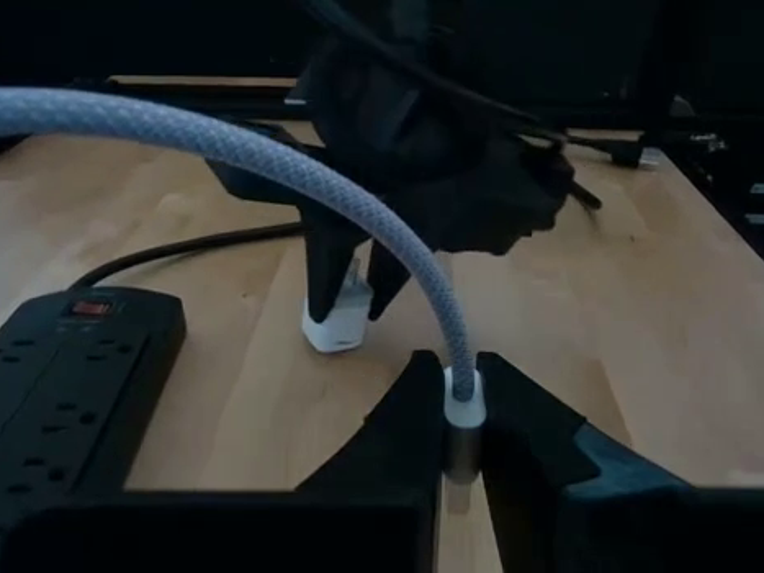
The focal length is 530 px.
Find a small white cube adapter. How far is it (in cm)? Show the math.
Position in the image: (339, 316)
Endpoints: (312, 347), (370, 289)
Size in the image = sqrt((370 - 312)^2 + (347 - 289)^2) = 82 px
Real size ≈ 5.0 cm
Depth = focal length * real size / size in the image = 530 * 5.0 / 82 = 32.3 cm
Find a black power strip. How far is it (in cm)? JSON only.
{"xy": [25, 411], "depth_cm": 23.9}
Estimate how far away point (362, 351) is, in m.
0.325
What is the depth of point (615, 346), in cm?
33.3
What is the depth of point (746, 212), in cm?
69.6
